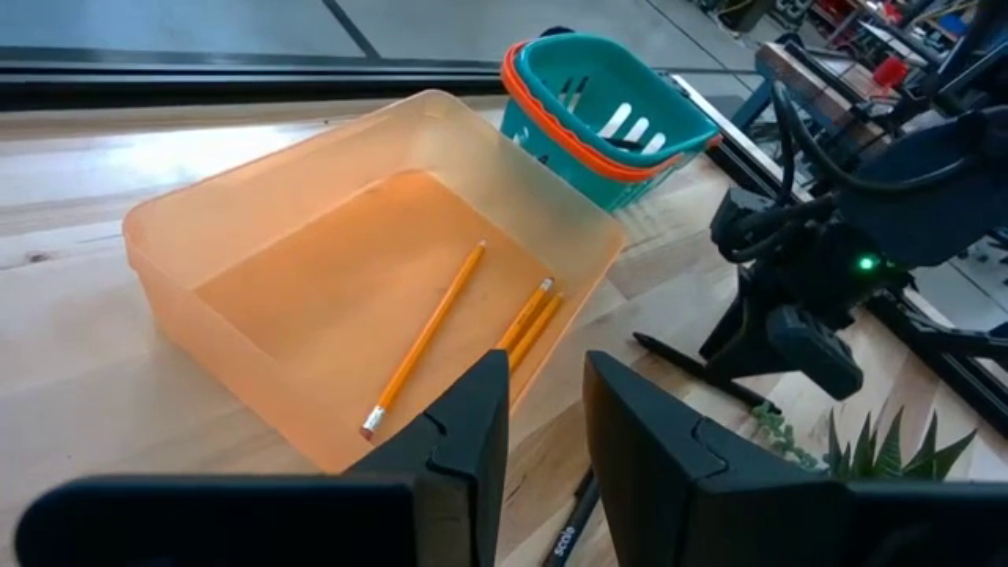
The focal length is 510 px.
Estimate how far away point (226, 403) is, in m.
0.249
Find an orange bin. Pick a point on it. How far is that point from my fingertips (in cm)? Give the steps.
Where the fingertips would meet: pixel (554, 377), depth ≈ 11.0 cm
Orange bin: pixel (295, 257), depth ≈ 31.8 cm
Forward = object depth - fingertip depth = 31.8 - 11.0 = 20.8 cm
Right of the fingertips ≈ -14.3 cm
Down from the fingertips ≈ -3.8 cm
Straight-line distance = √(forward² + right² + down²) = √(20.8² + (-14.3)² + (-3.8)²) = 25.5 cm
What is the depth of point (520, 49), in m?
0.432
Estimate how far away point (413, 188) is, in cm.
40.7
